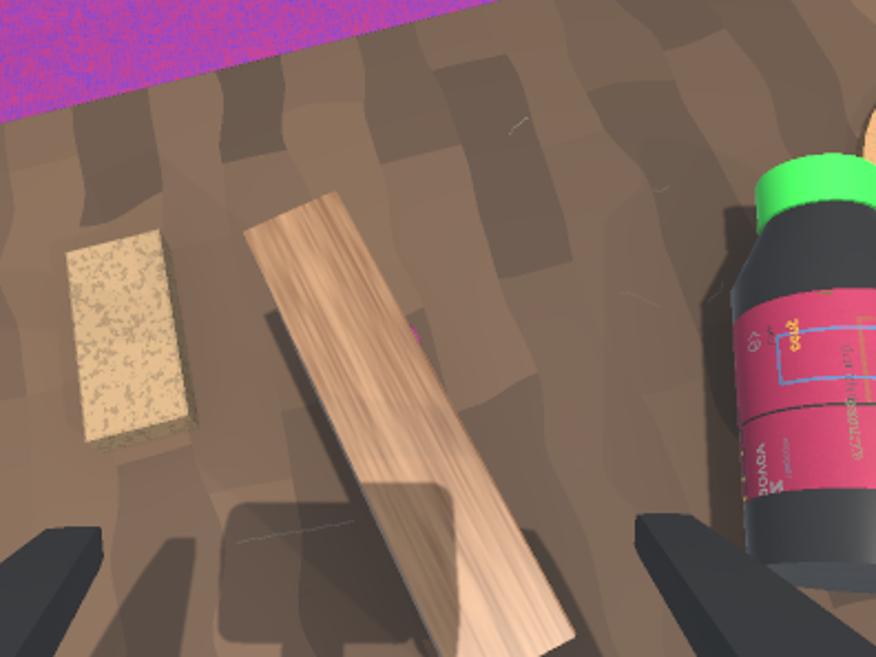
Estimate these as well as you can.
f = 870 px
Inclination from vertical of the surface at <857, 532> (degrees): 68
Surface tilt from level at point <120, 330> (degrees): 0
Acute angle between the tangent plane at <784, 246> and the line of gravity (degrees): 38
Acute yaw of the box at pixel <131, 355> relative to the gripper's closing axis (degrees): 77
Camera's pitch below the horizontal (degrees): 68
